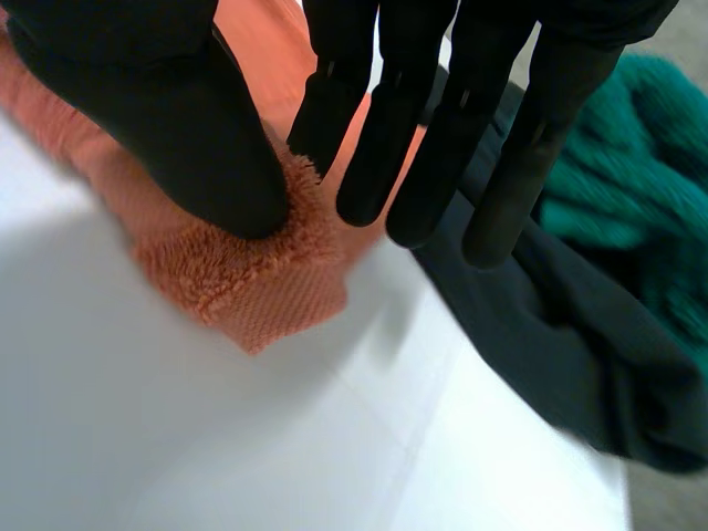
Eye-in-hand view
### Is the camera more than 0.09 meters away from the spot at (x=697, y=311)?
yes

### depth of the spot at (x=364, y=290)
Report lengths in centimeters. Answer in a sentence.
The z-distance from the camera to the spot at (x=364, y=290) is 18.1 centimeters.

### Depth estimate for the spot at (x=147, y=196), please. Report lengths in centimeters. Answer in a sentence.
From where the picture was taken, the spot at (x=147, y=196) is about 12.6 centimeters away.

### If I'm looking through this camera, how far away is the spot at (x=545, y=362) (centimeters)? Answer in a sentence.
The spot at (x=545, y=362) sits 19.8 centimeters from the camera.

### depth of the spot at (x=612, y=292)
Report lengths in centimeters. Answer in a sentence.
The estimated depth of the spot at (x=612, y=292) from the camera is 18.9 centimeters.

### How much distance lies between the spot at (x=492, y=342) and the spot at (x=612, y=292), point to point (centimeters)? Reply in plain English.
Straight-line distance, the spot at (x=492, y=342) to the spot at (x=612, y=292): 5.5 centimeters.

